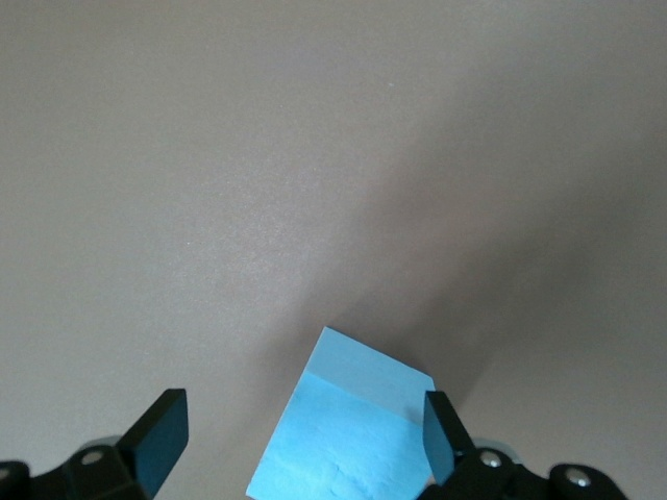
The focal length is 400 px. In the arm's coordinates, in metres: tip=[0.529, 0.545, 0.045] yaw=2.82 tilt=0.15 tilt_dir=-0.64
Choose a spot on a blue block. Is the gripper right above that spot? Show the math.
Blue block: at (348, 433)
Where the gripper would land: (309, 398)
Error right in the image ≈ 0.017 m
Error up in the image ≈ -0.007 m
Image right, in the arm's axes = (cos(yaw), sin(yaw)) = (cos(2.82), sin(2.82)) = (-0.949, 0.316)
Image up, in the arm's axes = (-sin(yaw), cos(yaw)) = (-0.316, -0.949)
Move = error right × image right + error up × image up = 0.017 × (-0.949, 0.316) + (-0.007) × (-0.316, -0.949) = (-0.014, 0.012) m
New position = tip + move = (0.529, 0.545) + (-0.014, 0.012) = (0.515, 0.557) m
Distance to move = √((-0.014)² + 0.012²) = 0.018 m
Lined up (within 0.02 m)? 0.018 < 0.02, so yes
